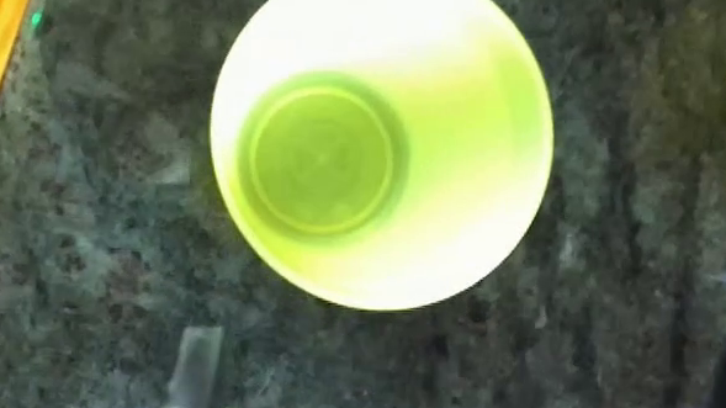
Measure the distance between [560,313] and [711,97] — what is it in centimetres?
8.8

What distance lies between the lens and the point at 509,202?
0.22m

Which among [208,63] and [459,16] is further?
[208,63]

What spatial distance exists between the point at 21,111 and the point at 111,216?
40 mm

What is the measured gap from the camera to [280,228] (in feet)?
0.91

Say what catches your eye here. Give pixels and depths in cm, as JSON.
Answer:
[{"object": "smooth lime-green tumbler", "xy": [381, 136], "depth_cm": 28.7}]

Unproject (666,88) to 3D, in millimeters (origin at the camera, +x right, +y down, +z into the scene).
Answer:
(99, -38, 310)

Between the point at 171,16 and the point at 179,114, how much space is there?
0.03 metres

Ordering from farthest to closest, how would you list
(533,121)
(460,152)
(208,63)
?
(208,63), (460,152), (533,121)

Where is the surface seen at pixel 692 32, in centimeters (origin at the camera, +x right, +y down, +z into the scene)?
(10.8, -5.6, 31.3)

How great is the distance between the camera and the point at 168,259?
0.894 ft

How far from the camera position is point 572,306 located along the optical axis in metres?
0.30

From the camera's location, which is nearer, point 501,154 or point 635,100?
point 501,154

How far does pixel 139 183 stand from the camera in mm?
271

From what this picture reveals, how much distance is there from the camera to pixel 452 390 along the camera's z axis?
292 millimetres

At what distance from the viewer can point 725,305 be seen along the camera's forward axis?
0.31 metres

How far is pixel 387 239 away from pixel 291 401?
0.06m

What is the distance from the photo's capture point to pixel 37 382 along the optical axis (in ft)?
0.86
